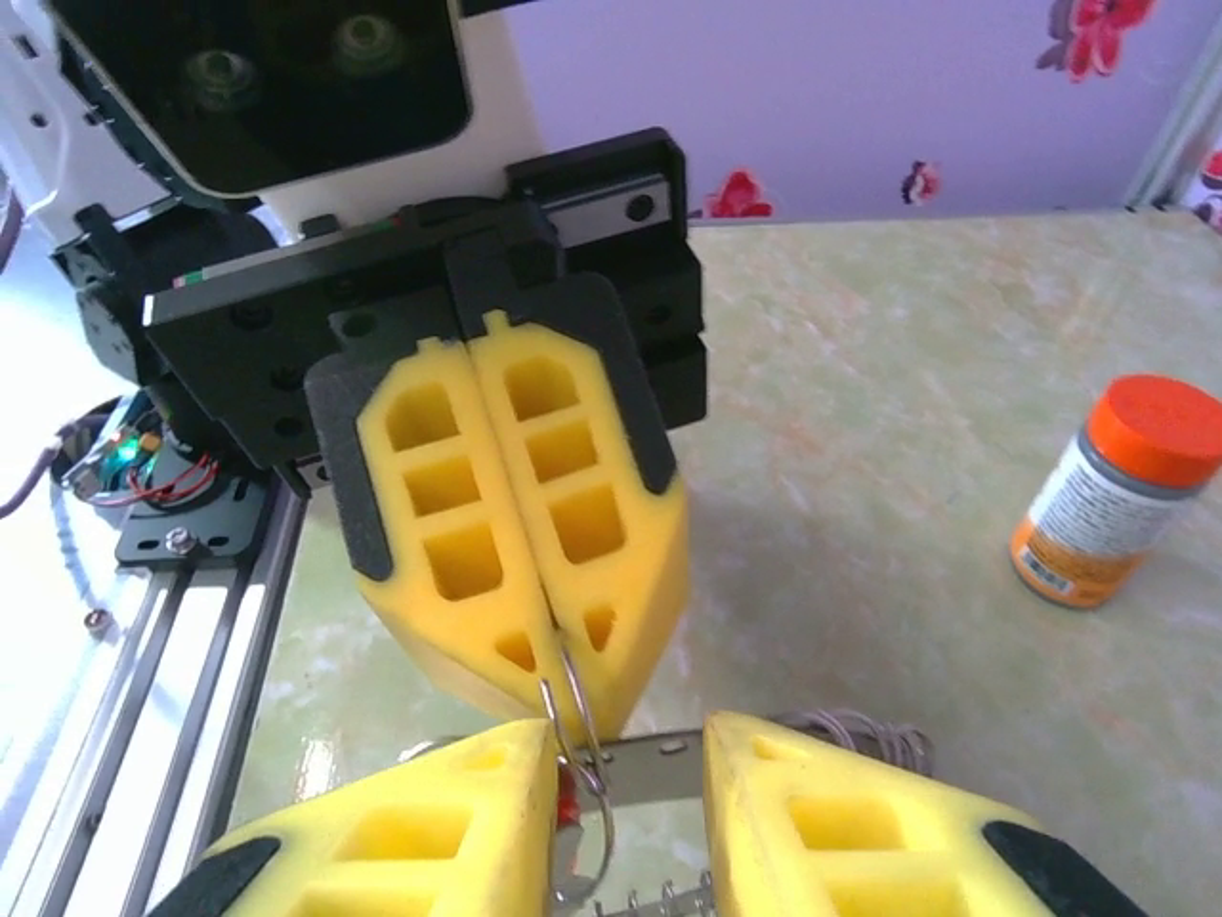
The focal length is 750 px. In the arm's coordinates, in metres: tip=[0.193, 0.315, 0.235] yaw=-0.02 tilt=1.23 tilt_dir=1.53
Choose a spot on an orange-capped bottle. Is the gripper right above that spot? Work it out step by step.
Orange-capped bottle: pixel (1142, 457)
Going straight down, the gripper lands: below the image
Offset right in the image ~ 0.216 m
Offset up in the image ~ 0.171 m
Image right, in the arm's axes = (cos(yaw), sin(yaw)) = (cos(-0.02), sin(-0.02)) = (1.000, -0.020)
Image up, in the arm's axes = (-sin(yaw), cos(yaw)) = (0.020, 1.000)
Move = offset right * image right + offset up * image up = 0.216 * (1.000, -0.020) + 0.171 * (0.020, 1.000) = (0.219, 0.167) m
New position = tip + move = (0.193, 0.315) + (0.219, 0.167) = (0.412, 0.482) m
Distance to move = sqrt(0.219**2 + 0.167**2) = 0.275 m
Lined up (within 0.02 m)? 0.275 >= 0.02, so no
